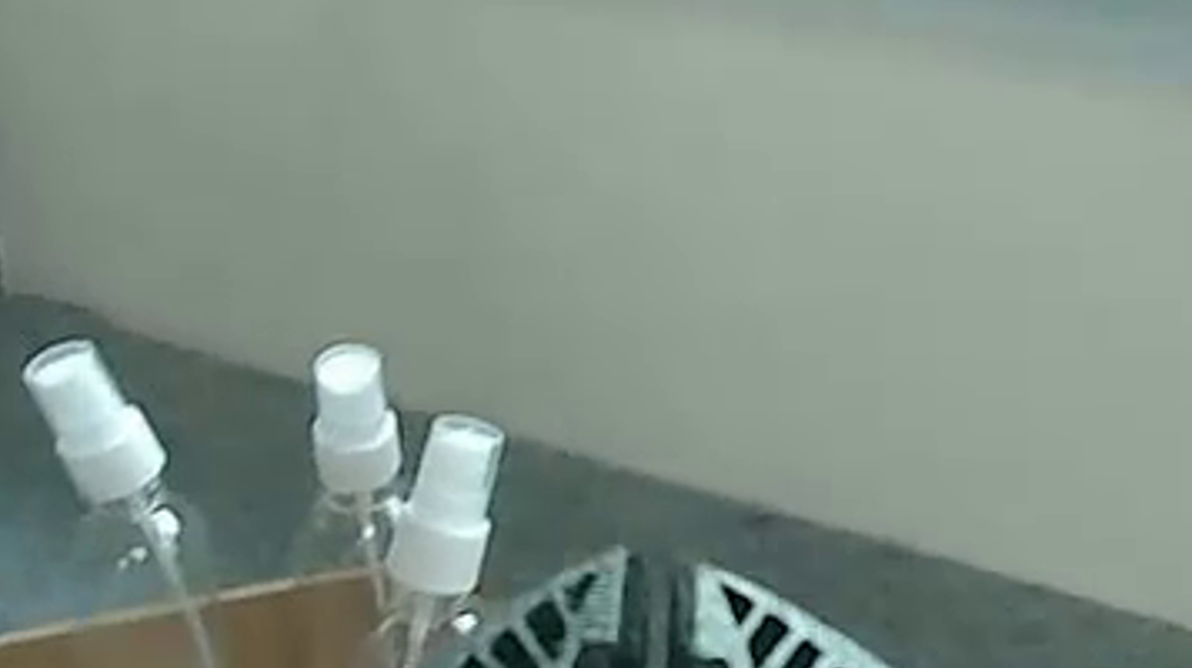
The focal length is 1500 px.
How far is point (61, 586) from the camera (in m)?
0.551
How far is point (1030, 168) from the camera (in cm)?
50.9
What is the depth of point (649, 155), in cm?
57.8
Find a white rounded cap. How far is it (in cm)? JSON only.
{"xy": [111, 455], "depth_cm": 40.3}
